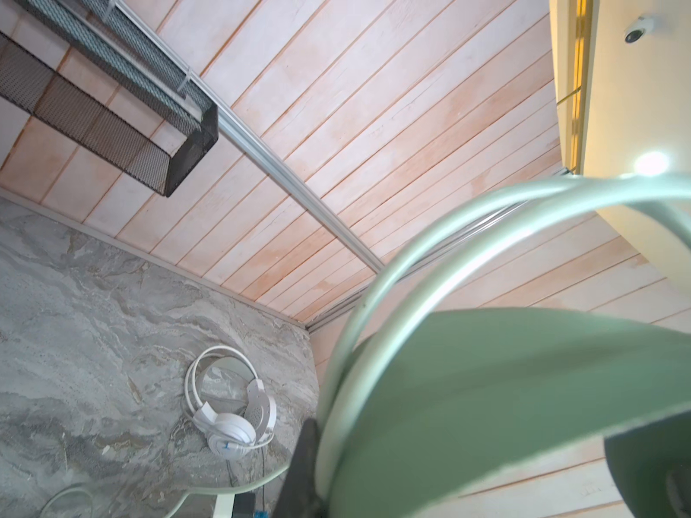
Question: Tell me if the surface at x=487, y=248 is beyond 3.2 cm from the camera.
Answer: Yes.

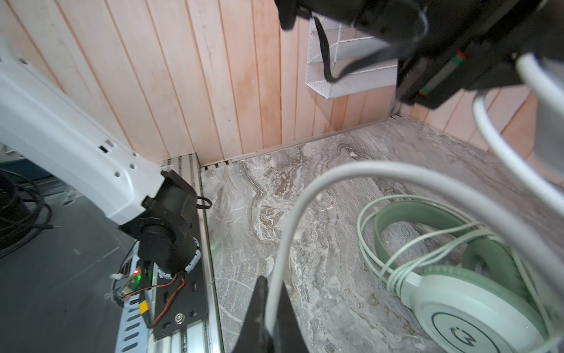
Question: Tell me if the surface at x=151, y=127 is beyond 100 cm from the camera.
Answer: No.

